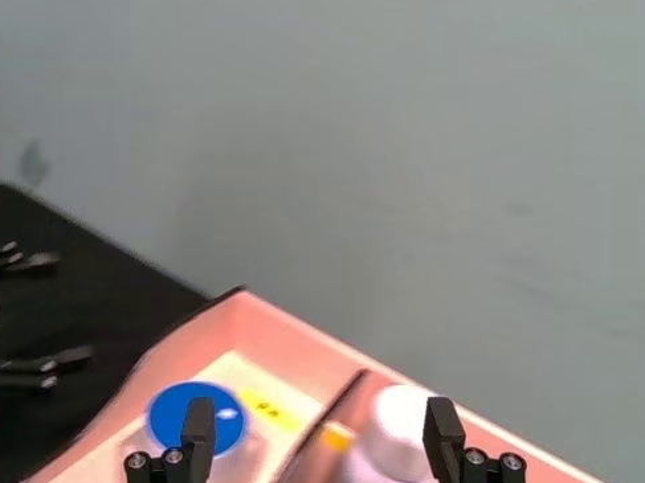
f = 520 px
depth of the spot at <359, 385> = 33 cm
farther from viewpoint the spot at <180, 78> vs the spot at <27, 232> = The spot at <27, 232>
deeper object, the spot at <502, 62> vs the spot at <118, 275> = The spot at <118, 275>
the spot at <327, 434> to the spot at <118, 275> straight line = 39 cm
the spot at <327, 434> camera depth = 30 cm
point-to-point distance the spot at <502, 62>–the spot at <27, 232> = 58 cm
the spot at <168, 49> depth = 53 cm
the spot at <359, 385> distance from the spot at <180, 78> = 37 cm
